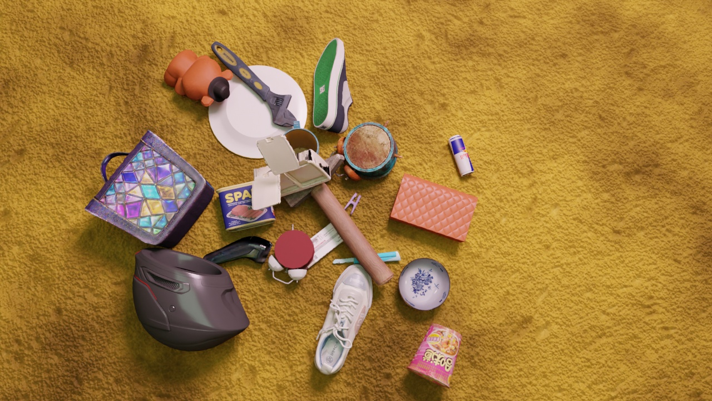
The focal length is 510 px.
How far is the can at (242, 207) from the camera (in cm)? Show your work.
Opposite edges: (223, 219), (272, 207)
Actual span across the view ~ 11.3 cm
Span in pixels = sqrt((272 - 223)**2 + (219 - 207)**2) = 50 px
Distance from the camera = focal length * actual span / span in pixels = 510 * 11.3 / 50 = 115.3 cm
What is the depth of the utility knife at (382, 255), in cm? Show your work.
Opposite edges: (333, 260), (400, 255)
Actual span across the view ~ 15.0 cm
Span in pixels = sqrt((400 - 333)**2 + (260 - 255)**2) = 67 px
Distance from the camera = focal length * actual span / span in pixels = 510 * 15.0 / 67 = 114.2 cm
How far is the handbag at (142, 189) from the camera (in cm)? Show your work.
Opposite edges: (104, 158), (191, 226)
Actual span across the view ~ 23.6 cm
Span in pixels = sqrt((191 - 104)**2 + (226 - 158)**2) = 110 px
Distance from the camera = focal length * actual span / span in pixels = 510 * 23.6 / 110 = 109.4 cm
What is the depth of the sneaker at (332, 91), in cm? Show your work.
Opposite edges: (335, 38), (332, 132)
Actual span across the view ~ 21.9 cm
Span in pixels = sqrt((335 - 332)**2 + (132 - 38)**2) = 94 px
Distance from the camera = focal length * actual span / span in pixels = 510 * 21.9 / 94 = 118.8 cm
